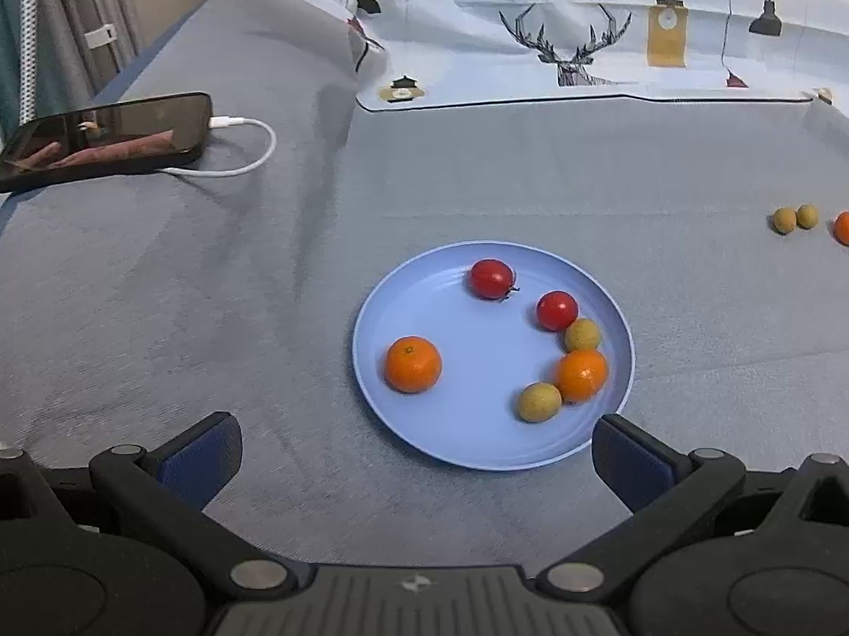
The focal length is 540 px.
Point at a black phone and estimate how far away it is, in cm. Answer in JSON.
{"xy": [103, 141], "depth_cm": 30.9}
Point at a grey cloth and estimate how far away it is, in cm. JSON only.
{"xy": [146, 326], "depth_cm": 25.8}
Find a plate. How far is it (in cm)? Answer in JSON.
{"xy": [413, 435], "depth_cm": 34.6}
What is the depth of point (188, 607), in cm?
5.1
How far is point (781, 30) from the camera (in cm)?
62.1
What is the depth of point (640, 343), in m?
0.403
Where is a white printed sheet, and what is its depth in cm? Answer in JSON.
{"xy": [581, 29], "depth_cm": 68.0}
